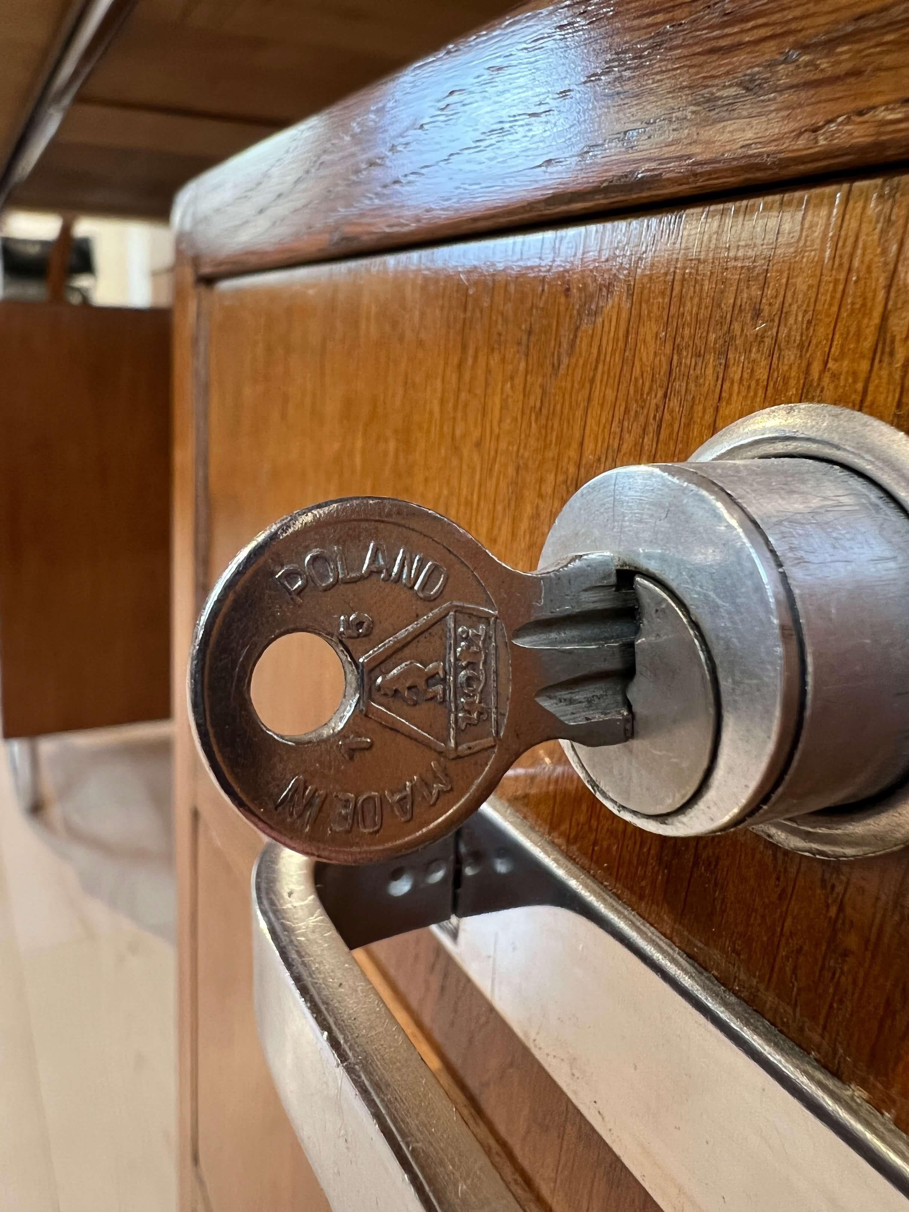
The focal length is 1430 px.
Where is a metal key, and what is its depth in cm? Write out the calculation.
Pixel: (404, 675)
Edges: (193, 715), (636, 628)
Size in the image = sqrt((636 - 193)^2 + (715 - 628)^2) = 451 px
Actual size ≈ 2.8 cm
Distance from the camera = focal length * actual size / size in the image = 1430 * 2.8 / 451 = 8.9 cm
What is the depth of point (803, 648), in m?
0.082
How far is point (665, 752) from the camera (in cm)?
9.0
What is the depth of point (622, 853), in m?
0.113
